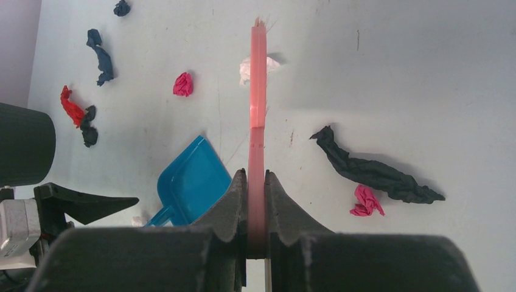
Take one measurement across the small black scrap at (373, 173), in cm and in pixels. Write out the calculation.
Physical span ≈ 13.4 cm
Opposite edges: (311, 136), (422, 203)
Span in the image = √((422 - 311)² + (203 - 136)²) = 130 px
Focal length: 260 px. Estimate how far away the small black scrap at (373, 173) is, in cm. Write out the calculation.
Distance from the camera = focal length · physical span / span in the image = 260 · 13.4 / 130 = 26.8 cm
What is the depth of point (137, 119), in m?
0.486
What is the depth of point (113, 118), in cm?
52.2
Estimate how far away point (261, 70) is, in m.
0.154
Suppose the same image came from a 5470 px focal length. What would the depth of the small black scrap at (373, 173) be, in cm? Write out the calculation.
Distance from the camera = focal length · physical span / span in the image = 5470 · 13.4 / 130 = 563.8 cm
